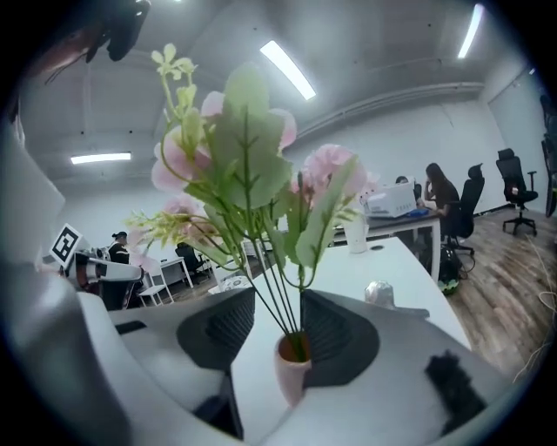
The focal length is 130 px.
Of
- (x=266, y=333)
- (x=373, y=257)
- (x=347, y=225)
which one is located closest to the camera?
(x=266, y=333)

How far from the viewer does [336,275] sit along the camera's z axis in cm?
39.8

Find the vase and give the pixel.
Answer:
[293, 370]

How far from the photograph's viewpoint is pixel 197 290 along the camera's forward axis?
2.49 metres

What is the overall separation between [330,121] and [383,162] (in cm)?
148.1

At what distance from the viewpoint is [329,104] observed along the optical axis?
237.8 cm

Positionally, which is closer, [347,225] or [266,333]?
[266,333]

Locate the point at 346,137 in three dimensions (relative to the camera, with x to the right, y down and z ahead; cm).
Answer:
(160.6, -207.8, 264.5)

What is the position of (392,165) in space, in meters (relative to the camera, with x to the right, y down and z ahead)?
(2.446, -1.259, 2.194)

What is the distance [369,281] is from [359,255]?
200mm

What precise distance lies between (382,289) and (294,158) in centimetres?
385.5

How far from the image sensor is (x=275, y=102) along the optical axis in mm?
2313

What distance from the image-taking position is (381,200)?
0.91 meters

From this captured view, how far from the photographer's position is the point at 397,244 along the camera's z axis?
0.44m

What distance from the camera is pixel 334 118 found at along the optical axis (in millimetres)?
2256

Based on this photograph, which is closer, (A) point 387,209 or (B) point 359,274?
(B) point 359,274

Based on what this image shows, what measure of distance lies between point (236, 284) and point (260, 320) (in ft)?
3.77

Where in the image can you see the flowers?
(248,165)

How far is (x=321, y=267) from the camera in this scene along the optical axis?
0.49m
